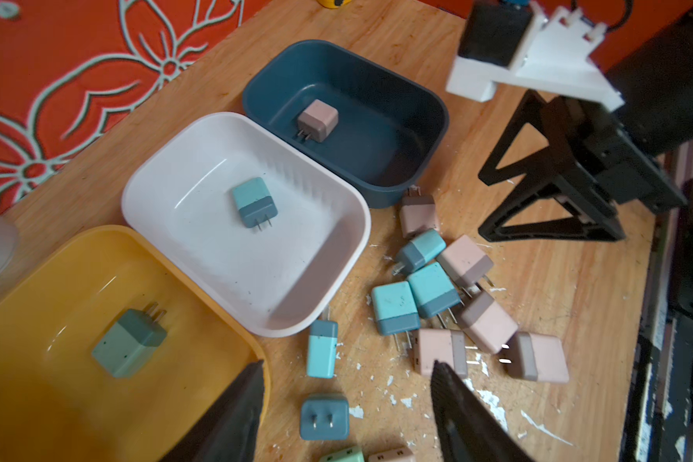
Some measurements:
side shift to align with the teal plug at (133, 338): Left by 0.201 m
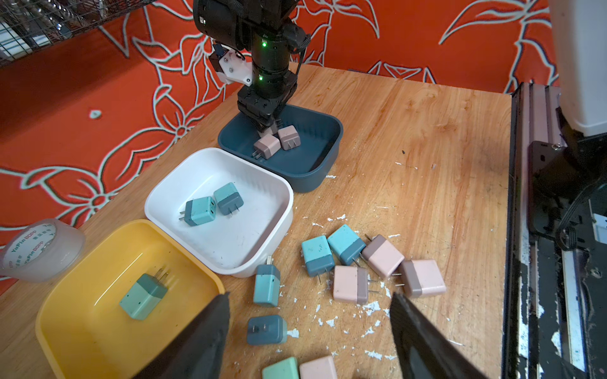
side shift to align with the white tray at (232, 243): Left by 0.128 m
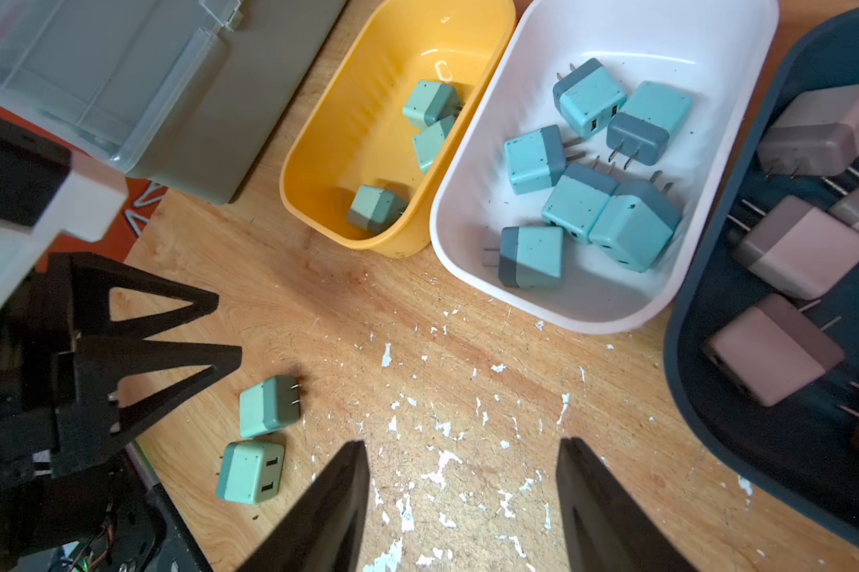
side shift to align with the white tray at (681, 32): Right by 0.160 m
